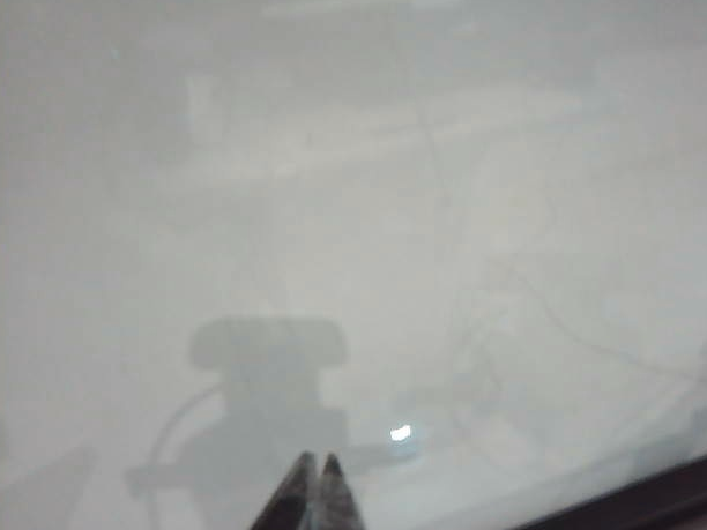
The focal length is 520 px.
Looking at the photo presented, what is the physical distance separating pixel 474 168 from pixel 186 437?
21.9 centimetres

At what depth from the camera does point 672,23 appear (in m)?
0.335

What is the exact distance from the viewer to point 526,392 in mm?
316

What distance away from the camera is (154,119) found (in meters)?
0.277

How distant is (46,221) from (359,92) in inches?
6.92

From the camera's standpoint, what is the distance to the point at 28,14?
0.879ft

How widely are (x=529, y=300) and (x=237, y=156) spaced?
0.620 ft

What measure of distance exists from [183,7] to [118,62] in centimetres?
4.5

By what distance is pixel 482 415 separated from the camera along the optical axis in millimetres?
311

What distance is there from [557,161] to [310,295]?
17.2 centimetres

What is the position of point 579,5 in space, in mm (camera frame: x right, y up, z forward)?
(140, 161, 322)

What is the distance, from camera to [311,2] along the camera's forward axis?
0.293m

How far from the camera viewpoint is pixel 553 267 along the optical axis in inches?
12.52

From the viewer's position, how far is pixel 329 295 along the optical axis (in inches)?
11.50

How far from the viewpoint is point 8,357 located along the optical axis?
26.4cm

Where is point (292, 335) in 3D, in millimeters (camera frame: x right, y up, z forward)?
(-33, -39, 288)

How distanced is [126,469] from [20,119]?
18.4 centimetres

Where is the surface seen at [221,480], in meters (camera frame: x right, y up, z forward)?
(-0.071, -0.117, 0.287)
